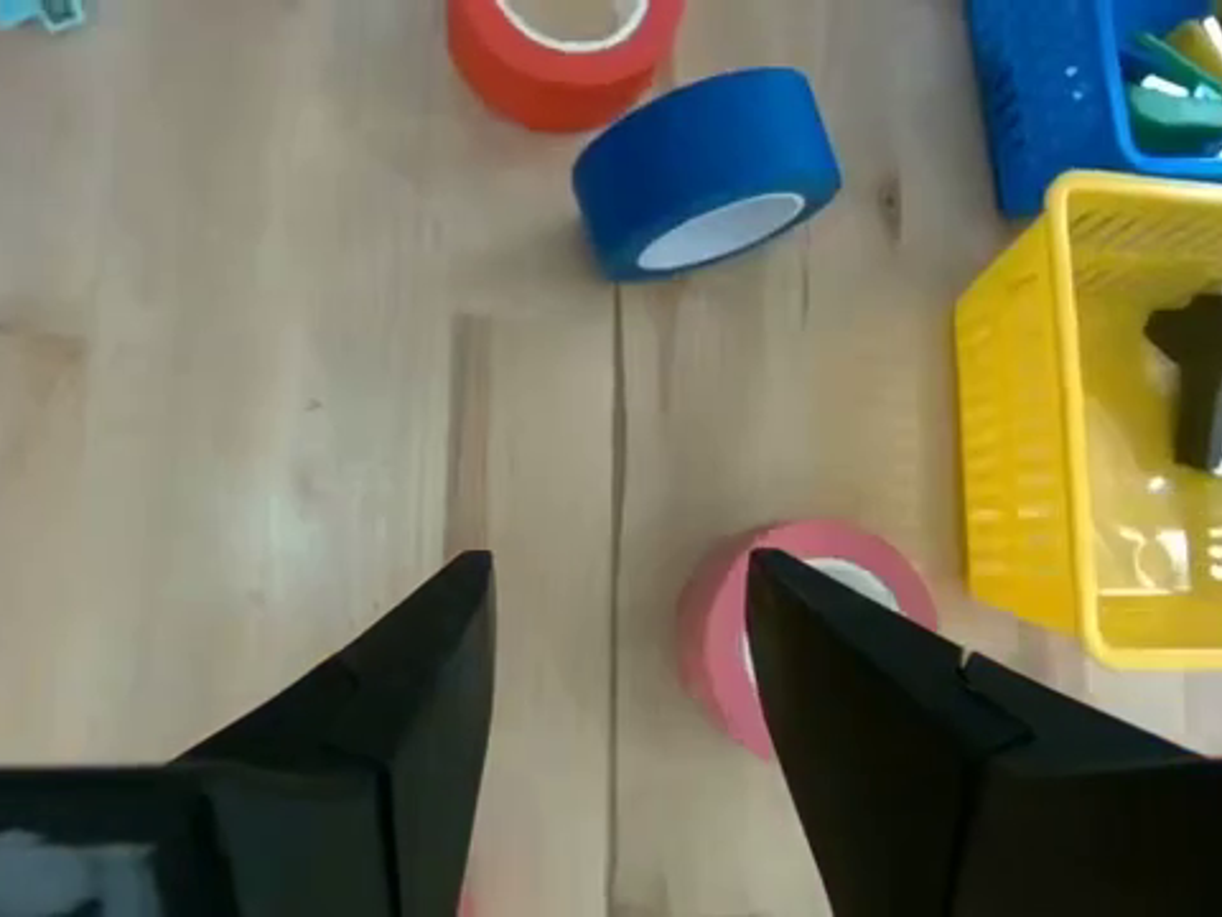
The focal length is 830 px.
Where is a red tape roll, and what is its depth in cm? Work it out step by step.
Position in the image: (556, 85)
Edges: (459, 66), (658, 66)
Apparent size = 658 − 459 = 199 px
Actual size ≈ 5.3 cm
Depth = focal length × actual size ÷ apparent size = 830 × 5.3 ÷ 199 = 22.1 cm
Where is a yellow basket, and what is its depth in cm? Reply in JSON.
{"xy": [1202, 571], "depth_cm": 24.7}
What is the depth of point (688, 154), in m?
0.176
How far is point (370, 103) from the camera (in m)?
0.222
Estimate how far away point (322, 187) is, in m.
0.217
